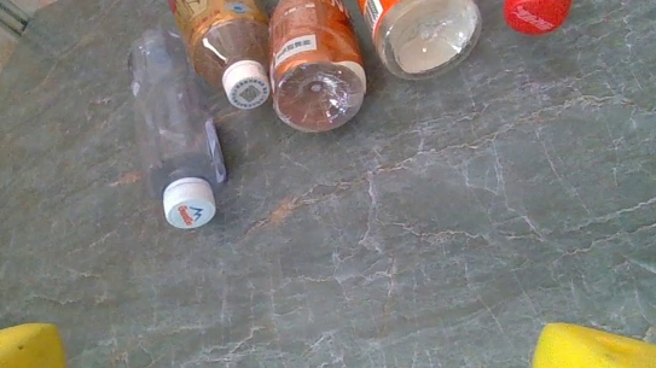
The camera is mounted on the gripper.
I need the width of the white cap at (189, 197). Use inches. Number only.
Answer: 1.3
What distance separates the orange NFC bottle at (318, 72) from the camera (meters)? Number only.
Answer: 0.263
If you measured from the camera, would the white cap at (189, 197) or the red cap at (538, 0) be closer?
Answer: red cap
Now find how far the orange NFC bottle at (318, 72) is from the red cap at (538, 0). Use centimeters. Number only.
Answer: 11.4
